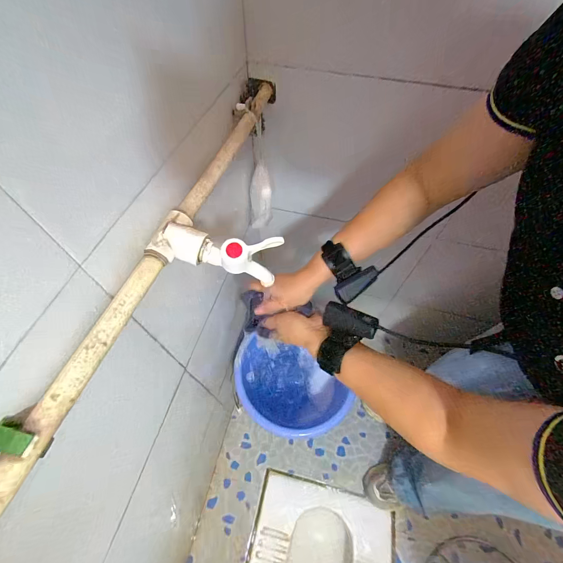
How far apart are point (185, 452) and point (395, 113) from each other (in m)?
1.064

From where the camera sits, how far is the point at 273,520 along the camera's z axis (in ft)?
2.697

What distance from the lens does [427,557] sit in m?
0.792

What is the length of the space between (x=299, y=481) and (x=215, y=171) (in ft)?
3.128

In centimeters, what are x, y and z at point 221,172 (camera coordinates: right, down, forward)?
(-7.6, -13.9, 34.4)

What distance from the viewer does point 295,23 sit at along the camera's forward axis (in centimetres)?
38.9

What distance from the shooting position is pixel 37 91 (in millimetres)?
294

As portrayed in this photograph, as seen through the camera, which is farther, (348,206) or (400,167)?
(348,206)

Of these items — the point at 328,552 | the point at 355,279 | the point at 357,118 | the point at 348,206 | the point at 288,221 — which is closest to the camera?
the point at 355,279

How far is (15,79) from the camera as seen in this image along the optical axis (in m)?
0.275

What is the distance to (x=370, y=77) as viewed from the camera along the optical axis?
16.53 inches

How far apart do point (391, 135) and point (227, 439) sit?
0.980 meters

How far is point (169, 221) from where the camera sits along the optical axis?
0.282 metres

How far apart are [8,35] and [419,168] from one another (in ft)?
1.456

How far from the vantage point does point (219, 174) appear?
34.2 centimetres

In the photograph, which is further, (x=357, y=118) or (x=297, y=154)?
(x=297, y=154)

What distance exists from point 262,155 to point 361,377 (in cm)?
41.0

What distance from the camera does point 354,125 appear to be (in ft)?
1.556

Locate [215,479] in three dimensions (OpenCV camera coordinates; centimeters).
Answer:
(-20.9, 62.9, 86.2)

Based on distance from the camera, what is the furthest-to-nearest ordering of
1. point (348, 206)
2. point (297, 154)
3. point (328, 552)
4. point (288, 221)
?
point (328, 552)
point (288, 221)
point (348, 206)
point (297, 154)

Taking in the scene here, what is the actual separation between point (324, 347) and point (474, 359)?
16.4cm

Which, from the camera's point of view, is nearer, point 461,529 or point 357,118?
point 357,118

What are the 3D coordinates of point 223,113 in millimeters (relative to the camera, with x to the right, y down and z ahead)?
(-107, -310, 499)
